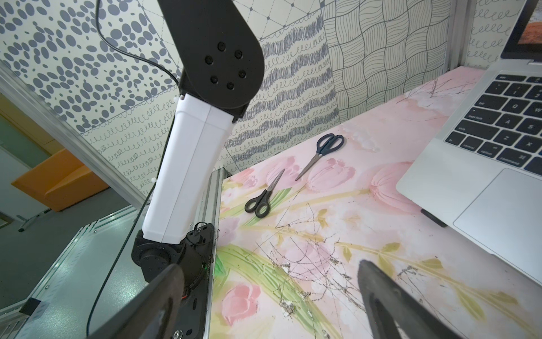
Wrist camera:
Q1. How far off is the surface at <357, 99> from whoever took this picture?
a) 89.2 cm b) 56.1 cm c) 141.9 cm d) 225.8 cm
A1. b

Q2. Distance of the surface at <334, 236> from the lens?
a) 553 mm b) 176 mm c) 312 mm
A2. c

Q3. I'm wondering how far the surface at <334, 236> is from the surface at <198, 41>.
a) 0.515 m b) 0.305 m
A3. b

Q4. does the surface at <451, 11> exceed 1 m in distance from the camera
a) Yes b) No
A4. b

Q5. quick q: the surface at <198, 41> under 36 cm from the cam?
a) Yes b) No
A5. a

